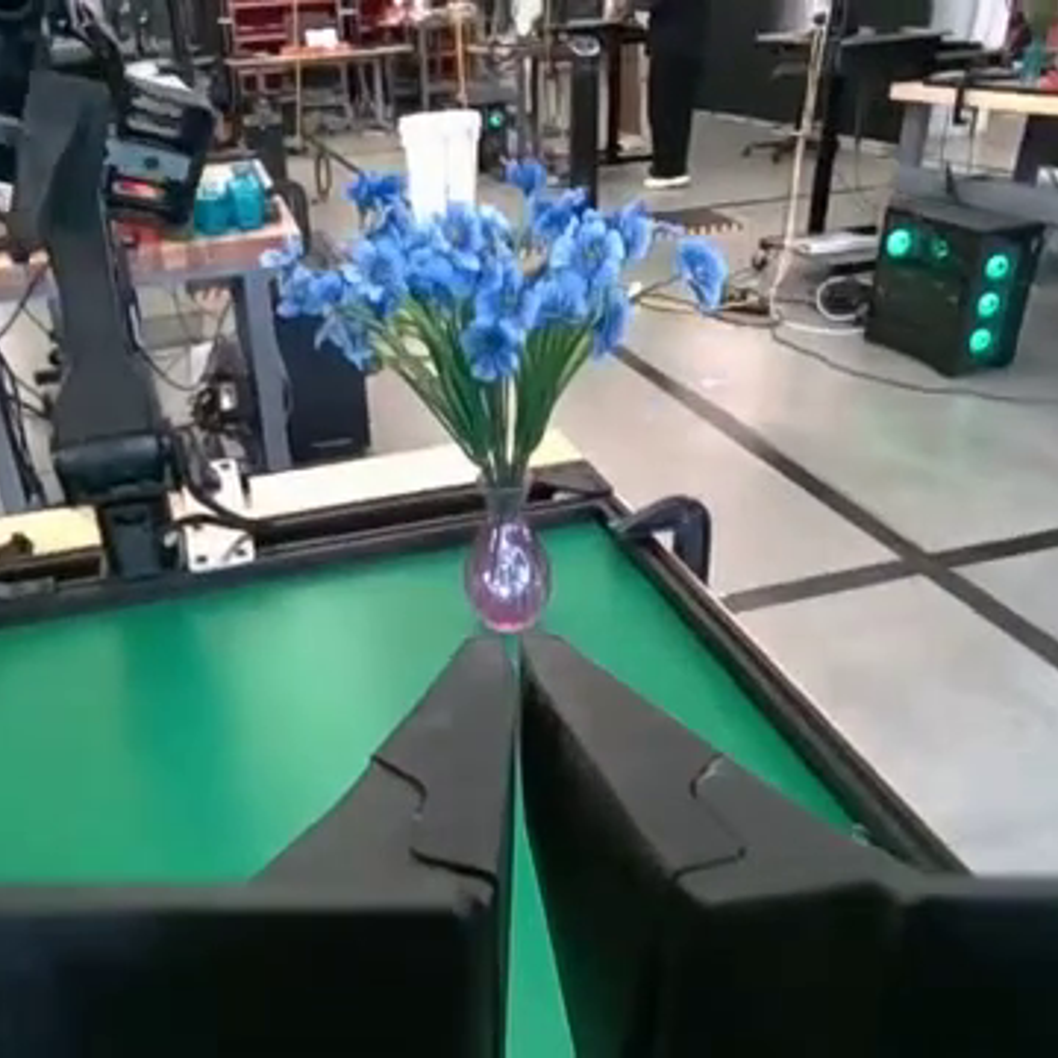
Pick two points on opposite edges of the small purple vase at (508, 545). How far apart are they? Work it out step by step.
True span ≈ 10.3 cm
Endpoints: (508, 486), (508, 633)
Span in the image = 633 - 486 = 147 px
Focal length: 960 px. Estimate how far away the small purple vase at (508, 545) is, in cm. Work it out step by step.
Distance = focal length * true span / span in the image = 960 * 10.3 / 147 = 67.3 cm
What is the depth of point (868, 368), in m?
3.191
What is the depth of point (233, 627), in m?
0.687
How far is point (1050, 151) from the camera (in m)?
2.970
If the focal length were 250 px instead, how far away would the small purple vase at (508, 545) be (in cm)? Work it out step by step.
Distance = focal length * true span / span in the image = 250 * 10.3 / 147 = 17.5 cm
